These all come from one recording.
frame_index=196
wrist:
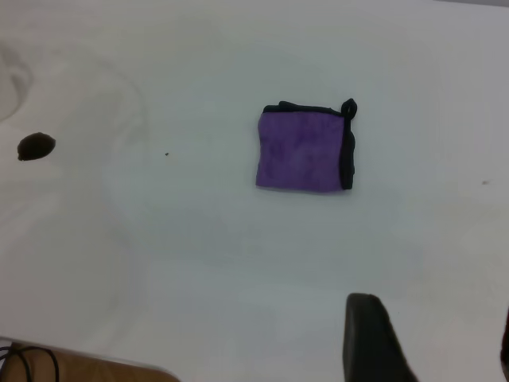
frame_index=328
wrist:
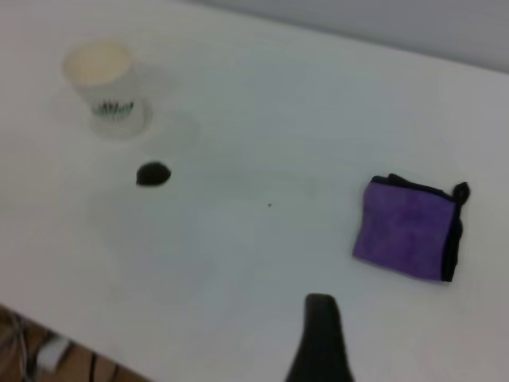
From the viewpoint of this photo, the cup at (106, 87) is 59 centimeters away.
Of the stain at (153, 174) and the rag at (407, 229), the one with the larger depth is the stain.
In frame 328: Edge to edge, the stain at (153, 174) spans 5 centimeters.
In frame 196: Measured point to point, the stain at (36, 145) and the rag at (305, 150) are 33 centimeters apart.
